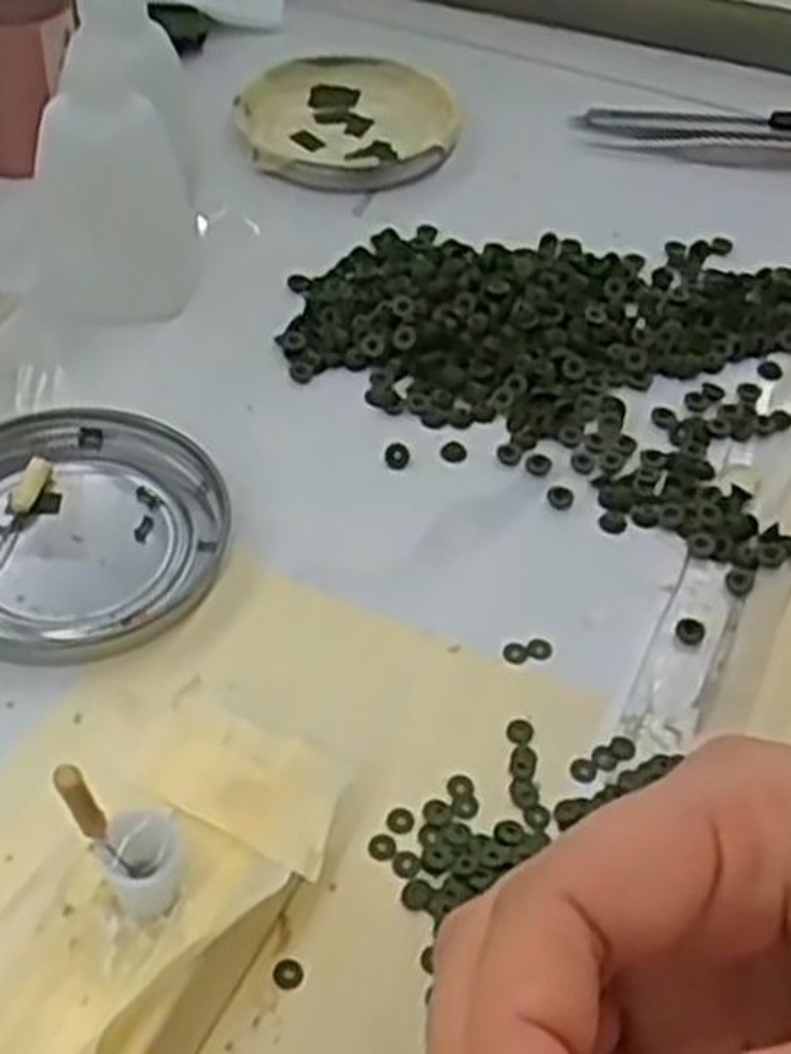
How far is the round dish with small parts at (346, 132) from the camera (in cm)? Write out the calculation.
Edge pixels: (234, 124), (459, 124)
Physical size ~ 8.3 cm
Apparent size = 459 - 234 = 225 px
Focal length ~ 1270 px
Depth = focal length * physical size / apparent size = 1270 * 8.3 / 225 = 46.8 cm
